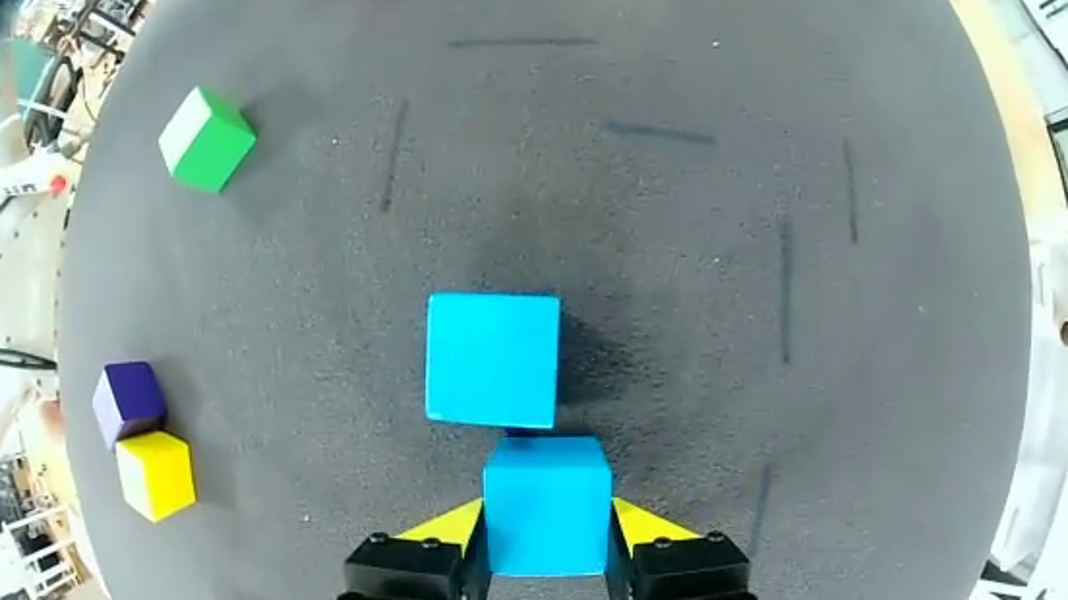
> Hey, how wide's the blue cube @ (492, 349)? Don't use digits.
Three centimetres.
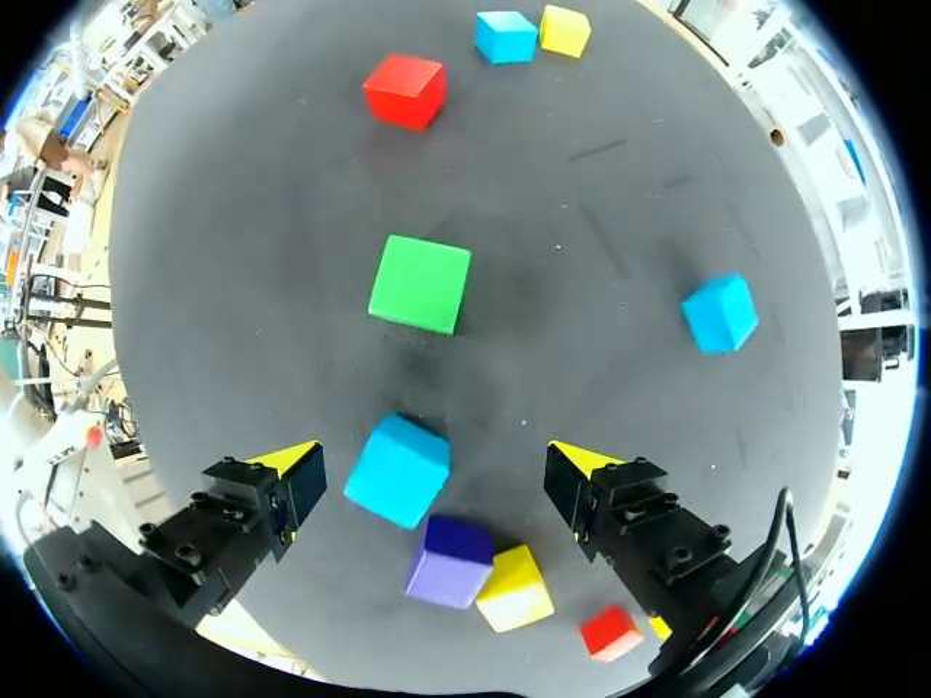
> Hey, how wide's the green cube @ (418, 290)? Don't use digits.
Three centimetres.
